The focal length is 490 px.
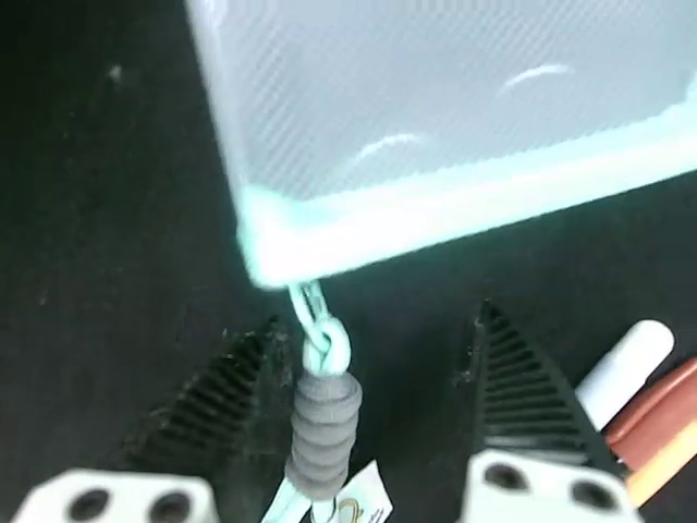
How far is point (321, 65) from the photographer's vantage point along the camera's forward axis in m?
0.106

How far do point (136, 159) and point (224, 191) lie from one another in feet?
0.067

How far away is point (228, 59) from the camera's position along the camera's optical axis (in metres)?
0.106

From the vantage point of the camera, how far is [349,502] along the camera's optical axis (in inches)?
5.86

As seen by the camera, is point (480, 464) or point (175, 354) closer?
point (480, 464)

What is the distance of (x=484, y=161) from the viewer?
12.4cm

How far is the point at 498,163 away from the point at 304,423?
80mm

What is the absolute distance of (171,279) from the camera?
0.407 ft

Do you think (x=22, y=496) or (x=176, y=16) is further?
(x=22, y=496)

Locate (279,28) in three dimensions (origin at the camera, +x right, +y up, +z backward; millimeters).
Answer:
(-16, 50, -105)

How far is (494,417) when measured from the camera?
0.300ft

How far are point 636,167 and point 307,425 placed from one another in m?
0.102

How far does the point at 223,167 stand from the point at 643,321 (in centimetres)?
11.9

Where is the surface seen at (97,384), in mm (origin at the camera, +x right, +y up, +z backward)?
(-70, -33, -134)

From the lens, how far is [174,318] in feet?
0.420

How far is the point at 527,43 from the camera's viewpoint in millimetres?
112

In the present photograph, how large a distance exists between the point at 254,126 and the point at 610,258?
0.097 metres

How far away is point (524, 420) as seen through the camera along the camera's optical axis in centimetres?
9.1

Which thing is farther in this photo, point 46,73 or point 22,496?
point 22,496

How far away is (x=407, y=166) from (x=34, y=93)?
0.084m

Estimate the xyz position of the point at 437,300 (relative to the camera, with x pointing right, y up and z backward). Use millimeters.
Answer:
(22, -10, -132)
